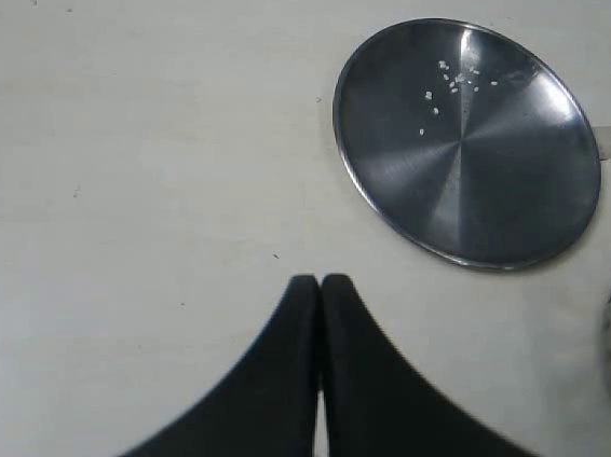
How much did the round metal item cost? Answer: The photo can't show what it cost.
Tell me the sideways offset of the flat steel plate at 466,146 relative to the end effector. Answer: 10.9 centimeters right.
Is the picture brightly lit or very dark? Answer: Fairly well lit, with soft light
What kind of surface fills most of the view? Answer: It is a pale, off-white flat surface with small dark specks and marks.
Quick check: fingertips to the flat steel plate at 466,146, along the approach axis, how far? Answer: 26.7 centimeters.
